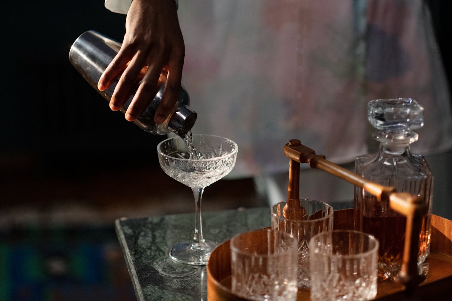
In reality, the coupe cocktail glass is 8.1 cm wide.
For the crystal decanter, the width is 8.4 cm.
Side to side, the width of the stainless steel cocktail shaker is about 8.1 cm.
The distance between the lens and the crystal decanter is 93.1 cm.
